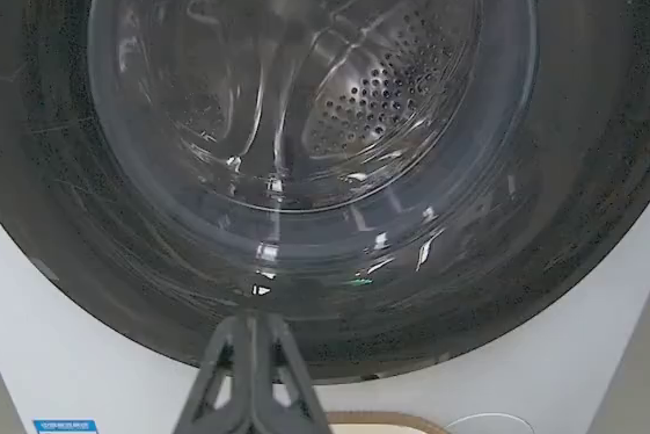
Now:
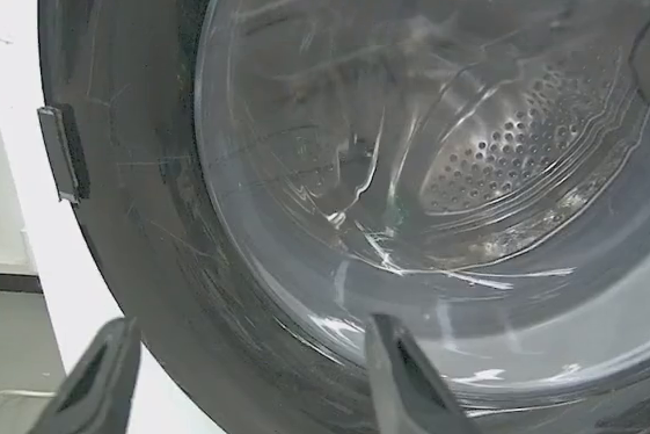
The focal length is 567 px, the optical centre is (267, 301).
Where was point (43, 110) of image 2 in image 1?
out of view
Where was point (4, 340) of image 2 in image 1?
out of view
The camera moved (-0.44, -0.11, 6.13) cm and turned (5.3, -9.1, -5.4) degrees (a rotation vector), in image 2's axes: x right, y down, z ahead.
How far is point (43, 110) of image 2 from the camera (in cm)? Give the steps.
Same point in image 1: out of view, so can't triangulate
Depth by eye ~ 34.0 cm
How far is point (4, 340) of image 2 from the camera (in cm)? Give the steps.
Same point in image 1: out of view, so can't triangulate
Depth by eye ~ 105.4 cm
